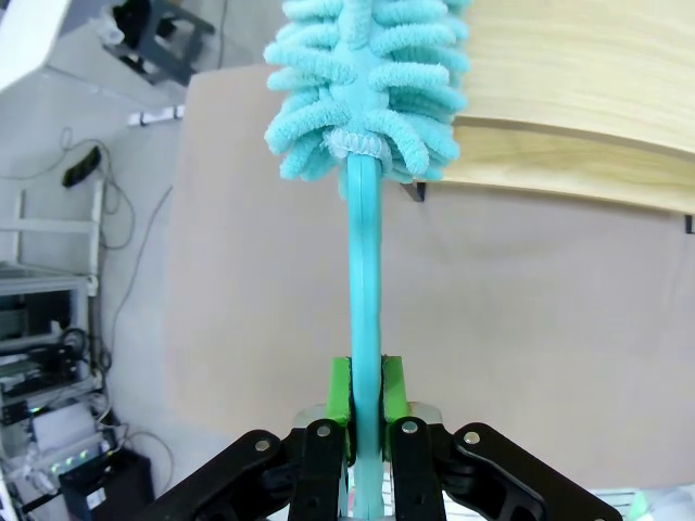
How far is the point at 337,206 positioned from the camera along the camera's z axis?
1.750ft

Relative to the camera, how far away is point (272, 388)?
569mm

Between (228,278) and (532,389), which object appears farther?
(228,278)

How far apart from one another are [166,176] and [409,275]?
1526 millimetres

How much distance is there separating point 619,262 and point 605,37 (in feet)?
1.285

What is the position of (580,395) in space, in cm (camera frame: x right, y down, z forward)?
(31.3, 17.6, 46.1)

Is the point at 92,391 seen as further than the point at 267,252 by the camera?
Yes

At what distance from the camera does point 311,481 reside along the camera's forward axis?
3.56 inches

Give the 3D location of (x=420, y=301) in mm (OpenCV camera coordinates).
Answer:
(89, 44, 511)

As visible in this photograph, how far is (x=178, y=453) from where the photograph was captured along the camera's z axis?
1.676m

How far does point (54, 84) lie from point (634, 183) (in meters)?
3.048

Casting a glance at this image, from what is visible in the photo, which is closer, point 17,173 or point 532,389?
point 532,389

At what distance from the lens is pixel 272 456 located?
3.96 inches

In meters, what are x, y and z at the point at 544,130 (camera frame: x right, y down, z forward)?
(0.091, -0.065, 0.164)

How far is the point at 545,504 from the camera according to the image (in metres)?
0.074

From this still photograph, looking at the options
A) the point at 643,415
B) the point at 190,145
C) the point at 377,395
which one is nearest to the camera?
the point at 377,395

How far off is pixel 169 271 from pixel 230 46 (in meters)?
1.445

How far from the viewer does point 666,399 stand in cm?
42.4

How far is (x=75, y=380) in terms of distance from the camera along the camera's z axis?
1619mm

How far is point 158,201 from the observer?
1659 millimetres

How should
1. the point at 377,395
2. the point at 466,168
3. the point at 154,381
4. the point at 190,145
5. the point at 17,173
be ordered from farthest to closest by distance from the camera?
the point at 17,173 > the point at 154,381 > the point at 190,145 > the point at 466,168 > the point at 377,395

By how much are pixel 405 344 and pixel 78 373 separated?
1.912 m

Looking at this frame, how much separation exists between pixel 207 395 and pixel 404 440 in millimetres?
580
